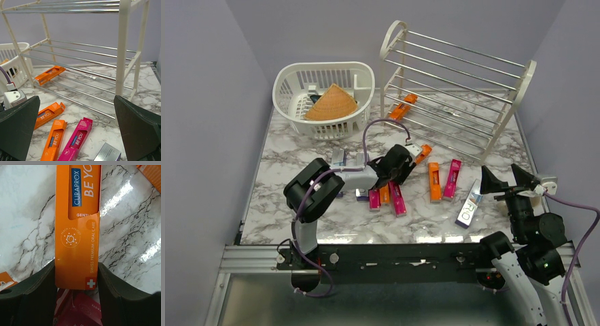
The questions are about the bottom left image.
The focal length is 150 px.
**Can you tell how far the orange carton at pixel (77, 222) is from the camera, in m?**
0.12 m

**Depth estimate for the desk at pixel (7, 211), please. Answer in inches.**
6 in

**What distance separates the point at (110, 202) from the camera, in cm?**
15 cm

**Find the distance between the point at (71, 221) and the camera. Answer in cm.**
12 cm

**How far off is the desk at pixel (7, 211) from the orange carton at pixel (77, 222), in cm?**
9 cm

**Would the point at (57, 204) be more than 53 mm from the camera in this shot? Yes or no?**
yes

